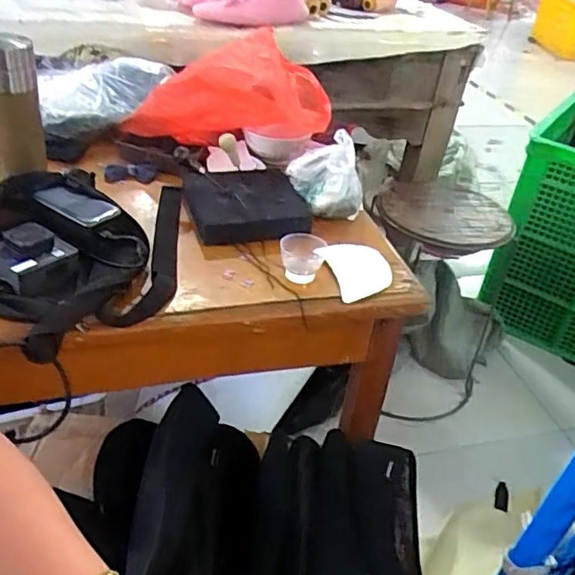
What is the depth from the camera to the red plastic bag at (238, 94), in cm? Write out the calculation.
Opposite edges: (120, 125), (331, 104)
Physical size parallel to the image plane ~ 33.7 cm
Size in the image = sqrt((331 - 120)**2 + (125 - 104)**2) = 212 px
Focal length ~ 590 px
Distance = focal length * physical size / size in the image = 590 * 33.7 / 212 = 93.8 cm
